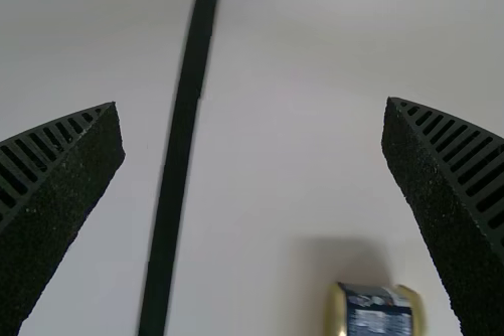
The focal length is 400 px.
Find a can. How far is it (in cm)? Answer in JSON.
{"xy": [373, 322], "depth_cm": 23.6}
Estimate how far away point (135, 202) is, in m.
0.270
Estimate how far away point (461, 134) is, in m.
0.092
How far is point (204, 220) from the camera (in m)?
0.274
